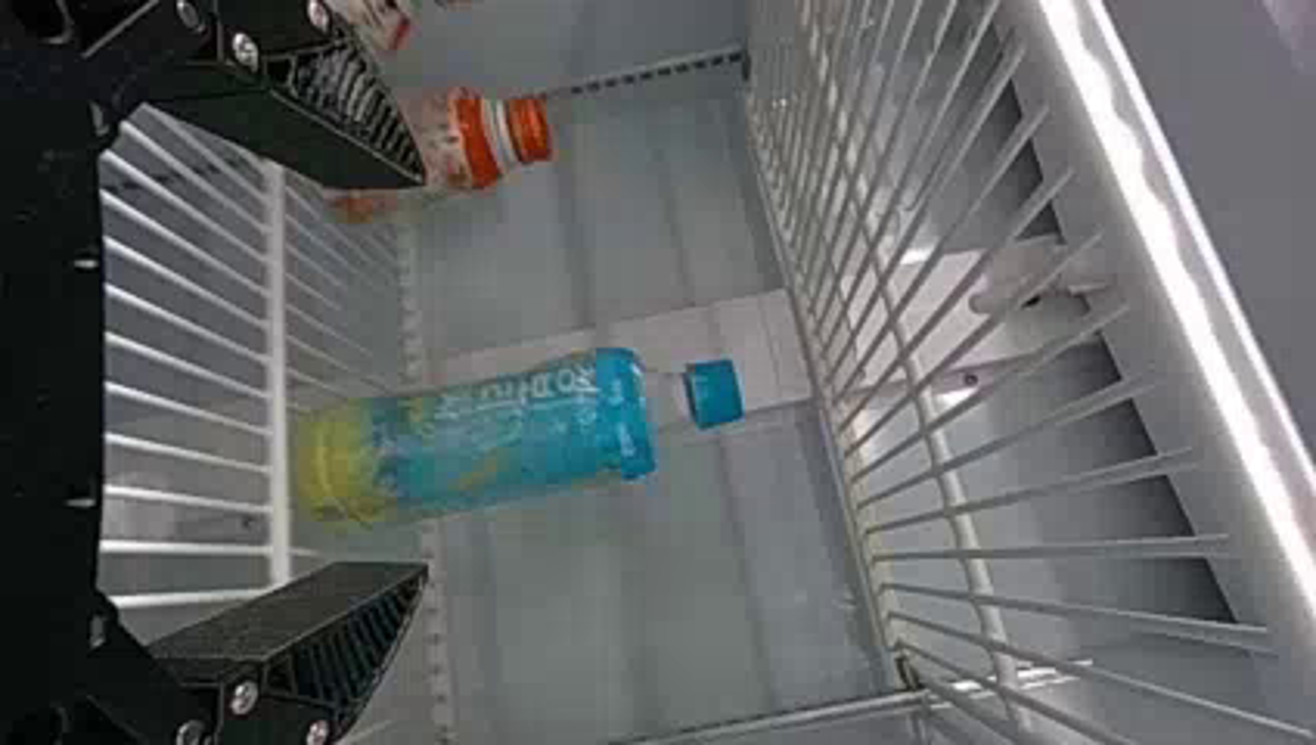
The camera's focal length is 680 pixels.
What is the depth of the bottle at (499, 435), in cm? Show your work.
True size ≈ 20.1 cm
Endpoints: (297, 473), (740, 391)
Size in pixels = sqrt((740 - 297)^2 + (473 - 391)^2) = 451 px
Distance from the camera = focal length * true size / size in pixels = 680 * 20.1 / 451 = 30.3 cm
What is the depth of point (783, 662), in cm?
43.4
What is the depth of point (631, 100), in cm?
53.7
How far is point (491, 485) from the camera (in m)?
0.302
